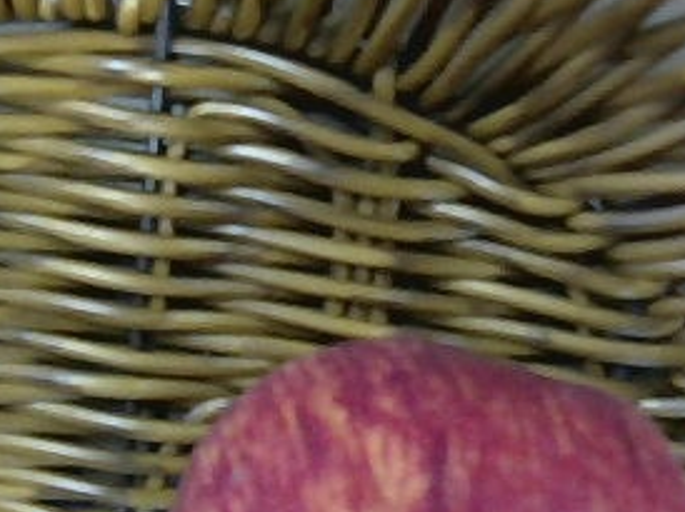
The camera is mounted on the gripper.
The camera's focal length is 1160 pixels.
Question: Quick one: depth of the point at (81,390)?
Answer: ~15.9 cm

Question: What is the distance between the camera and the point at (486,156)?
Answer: ~15.5 cm

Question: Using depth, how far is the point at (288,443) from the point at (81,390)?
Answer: ~5.7 cm

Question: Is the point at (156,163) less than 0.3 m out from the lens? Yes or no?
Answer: yes

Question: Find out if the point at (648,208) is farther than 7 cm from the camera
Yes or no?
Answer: yes

